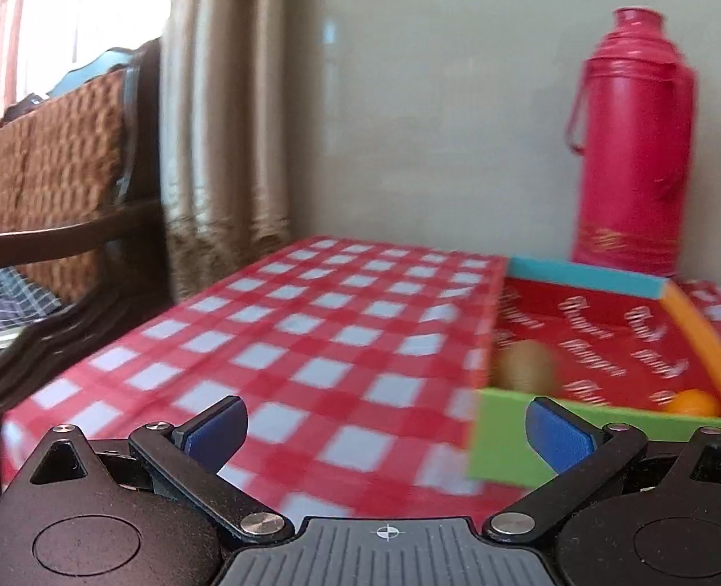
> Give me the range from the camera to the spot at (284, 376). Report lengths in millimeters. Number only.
299
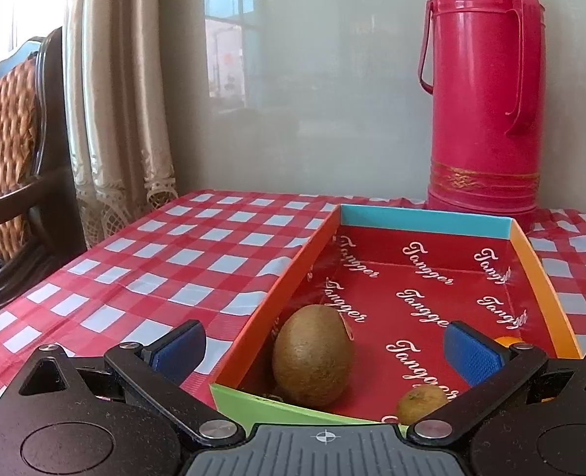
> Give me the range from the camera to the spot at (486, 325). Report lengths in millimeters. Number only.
242
